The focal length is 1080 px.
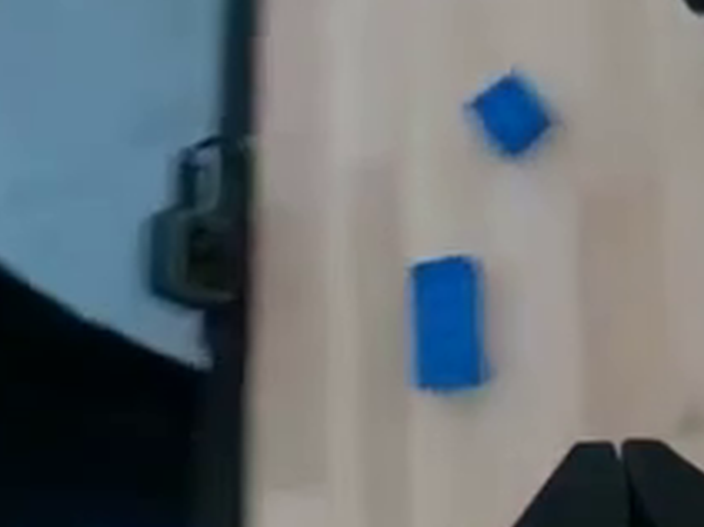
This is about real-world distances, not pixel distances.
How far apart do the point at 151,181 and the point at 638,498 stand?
1793 millimetres

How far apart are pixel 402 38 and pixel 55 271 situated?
1.367 meters

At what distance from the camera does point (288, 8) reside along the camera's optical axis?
2.240 feet

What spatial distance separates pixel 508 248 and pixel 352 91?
0.146 m

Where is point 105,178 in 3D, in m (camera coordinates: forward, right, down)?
(1.899, -0.405, -0.140)

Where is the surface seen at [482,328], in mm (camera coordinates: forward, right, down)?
(552, 68, 34)

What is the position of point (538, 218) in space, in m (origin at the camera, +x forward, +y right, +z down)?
(0.555, 0.098, -0.023)

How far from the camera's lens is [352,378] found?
1.916 feet

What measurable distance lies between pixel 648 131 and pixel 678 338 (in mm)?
110

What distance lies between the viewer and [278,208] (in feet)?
2.104

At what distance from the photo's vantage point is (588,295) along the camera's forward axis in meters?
0.529

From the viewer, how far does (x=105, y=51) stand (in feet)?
6.540

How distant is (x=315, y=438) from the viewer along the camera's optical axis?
0.585 metres

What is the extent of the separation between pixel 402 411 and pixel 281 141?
187mm

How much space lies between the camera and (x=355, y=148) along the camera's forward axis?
626 millimetres

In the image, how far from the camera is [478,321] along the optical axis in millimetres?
544

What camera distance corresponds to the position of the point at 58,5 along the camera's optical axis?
6.869 feet
